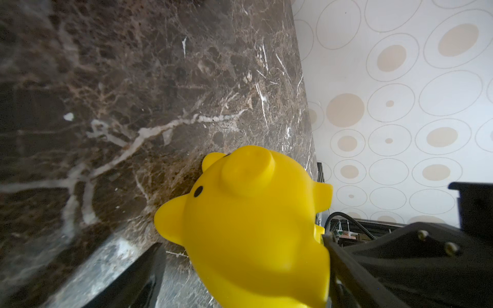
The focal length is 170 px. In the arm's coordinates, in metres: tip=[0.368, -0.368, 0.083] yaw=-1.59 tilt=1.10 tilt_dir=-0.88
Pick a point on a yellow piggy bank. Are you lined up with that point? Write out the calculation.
Yellow piggy bank: at (247, 232)
Where the gripper would land if lowered straight down: (244, 251)
Offset right in the image ~ -0.011 m
Offset up in the image ~ 0.013 m
Image right, in the arm's axes = (cos(yaw), sin(yaw)) = (cos(-1.59), sin(-1.59)) = (-0.019, -1.000)
Image up, in the arm's axes = (-sin(yaw), cos(yaw)) = (1.000, -0.019)
Move = offset right * image right + offset up * image up = -0.011 * (-0.019, -1.000) + 0.013 * (1.000, -0.019) = (0.013, 0.011) m
New position = tip + move = (0.368, -0.368) + (0.013, 0.011) = (0.381, -0.357) m
Distance to move = sqrt(0.013**2 + 0.011**2) = 0.017 m
Lined up (within 0.02 m)? 0.017 < 0.02, so yes
